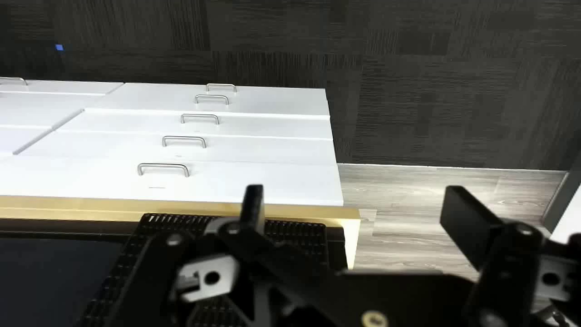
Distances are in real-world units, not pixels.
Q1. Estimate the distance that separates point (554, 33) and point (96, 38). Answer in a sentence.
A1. That's roughly 183 centimetres.

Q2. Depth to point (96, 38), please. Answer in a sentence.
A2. I'd say 136 centimetres.

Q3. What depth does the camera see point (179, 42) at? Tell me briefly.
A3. 136 centimetres from the camera.

